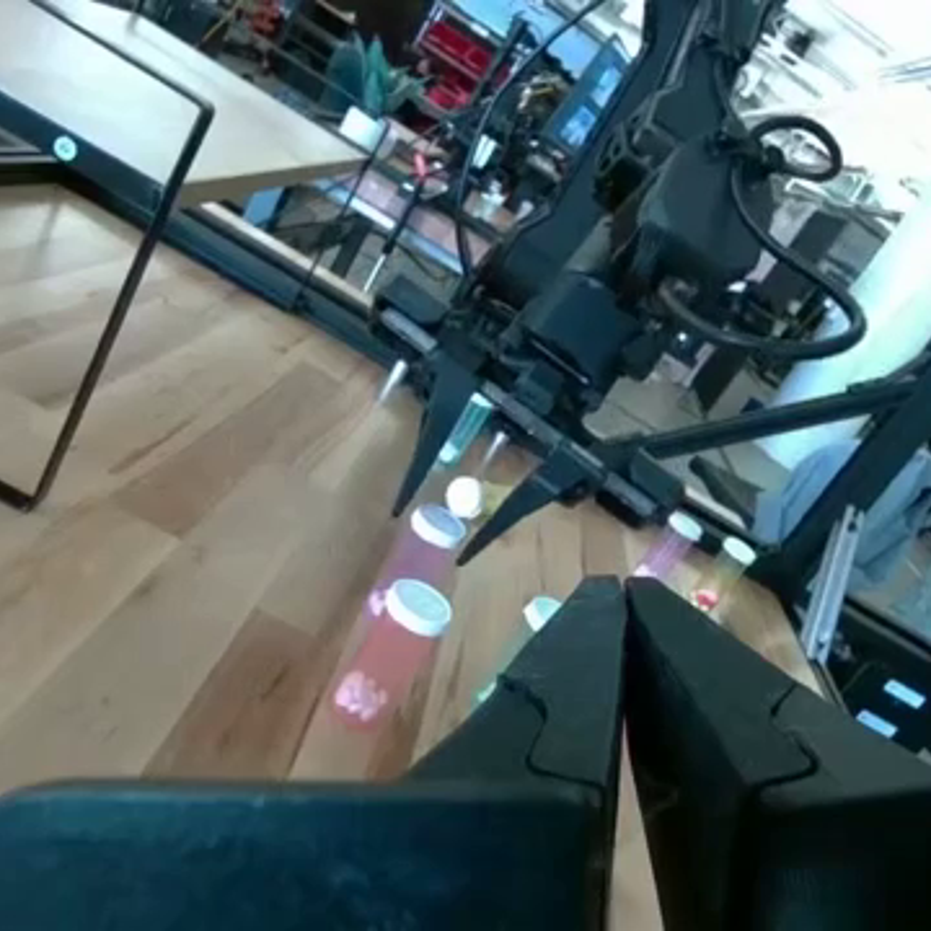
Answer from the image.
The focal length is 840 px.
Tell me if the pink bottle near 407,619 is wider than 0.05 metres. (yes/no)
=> No.
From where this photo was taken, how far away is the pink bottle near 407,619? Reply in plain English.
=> Seen from the camera, the pink bottle near 407,619 lies at a depth of 0.325 metres.
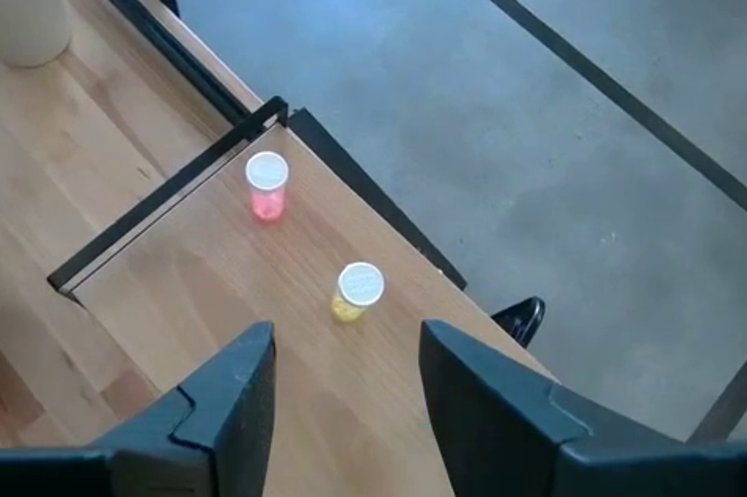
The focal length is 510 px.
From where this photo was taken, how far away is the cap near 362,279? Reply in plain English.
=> Seen from the camera, the cap near 362,279 lies at a depth of 0.301 metres.
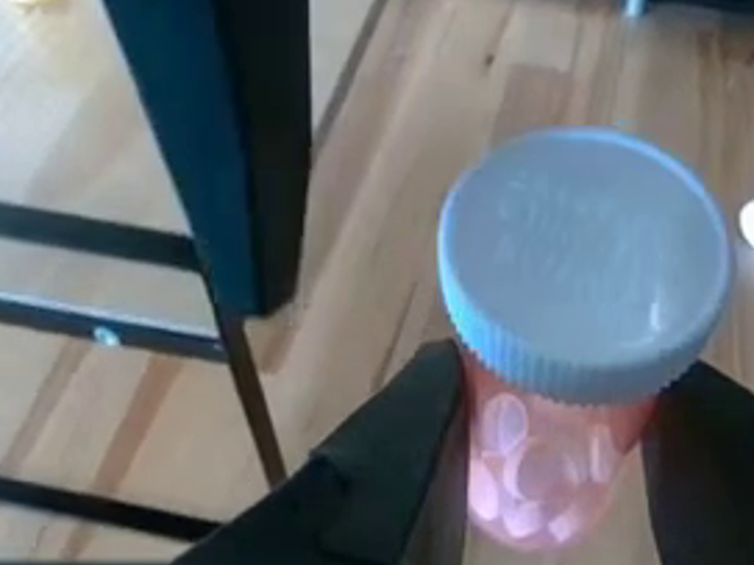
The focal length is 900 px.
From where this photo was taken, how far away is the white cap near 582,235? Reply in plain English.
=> Seen from the camera, the white cap near 582,235 lies at a depth of 0.081 metres.
